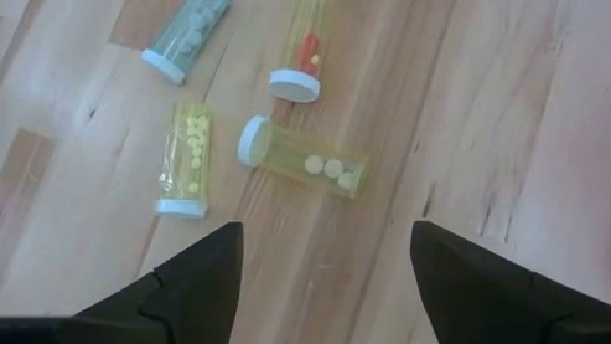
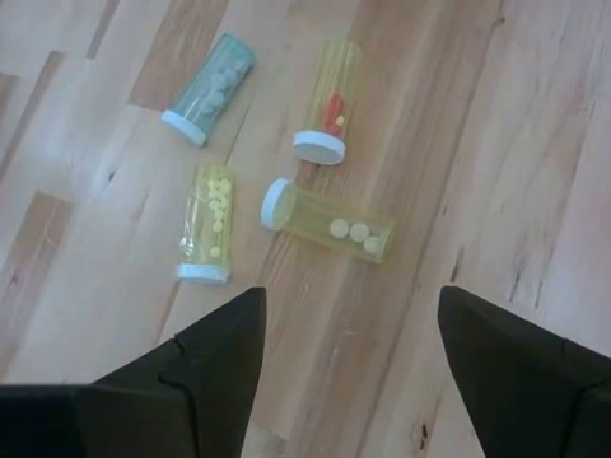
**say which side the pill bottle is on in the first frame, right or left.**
left

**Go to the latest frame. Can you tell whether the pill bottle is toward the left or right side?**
left

